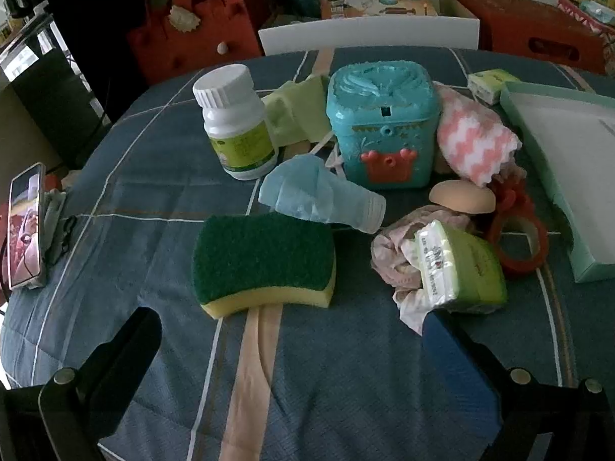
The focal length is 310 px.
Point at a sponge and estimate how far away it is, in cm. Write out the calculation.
Pixel: (264, 262)
Opposite edges: (193, 268), (336, 259)
Span in pixels = sqrt((336 - 193)^2 + (268 - 259)^2) = 143 px
Actual span: about 9.5 cm
Depth = focal length * actual span / span in pixels = 310 * 9.5 / 143 = 20.6 cm
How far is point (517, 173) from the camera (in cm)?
19.3
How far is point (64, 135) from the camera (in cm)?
68.0
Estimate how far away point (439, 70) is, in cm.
34.3
